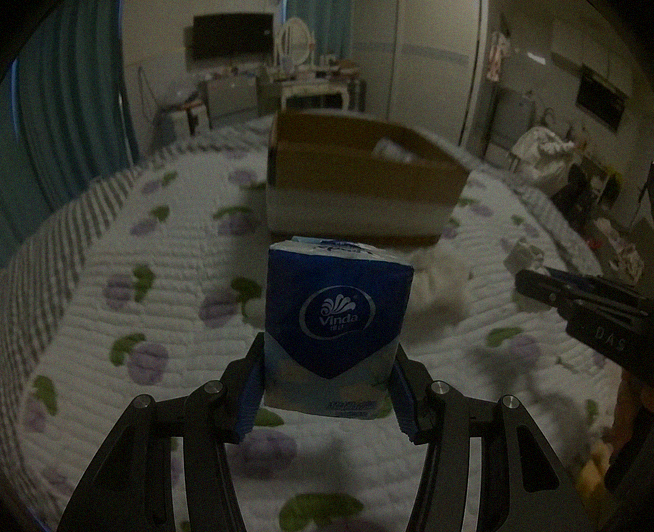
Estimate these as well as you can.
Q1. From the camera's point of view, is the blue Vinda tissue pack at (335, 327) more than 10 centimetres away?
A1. no

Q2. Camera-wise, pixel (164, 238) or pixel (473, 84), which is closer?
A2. pixel (164, 238)

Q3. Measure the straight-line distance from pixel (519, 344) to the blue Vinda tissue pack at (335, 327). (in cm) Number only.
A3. 20.4

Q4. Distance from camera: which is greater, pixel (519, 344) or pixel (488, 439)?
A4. pixel (519, 344)

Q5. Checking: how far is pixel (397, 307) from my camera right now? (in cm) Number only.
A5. 8.2

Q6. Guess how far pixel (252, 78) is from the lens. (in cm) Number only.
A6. 139.5

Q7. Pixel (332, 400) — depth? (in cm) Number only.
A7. 9.0

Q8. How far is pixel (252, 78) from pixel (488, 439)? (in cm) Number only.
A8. 209.7

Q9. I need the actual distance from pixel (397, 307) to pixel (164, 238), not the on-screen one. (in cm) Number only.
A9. 28.7

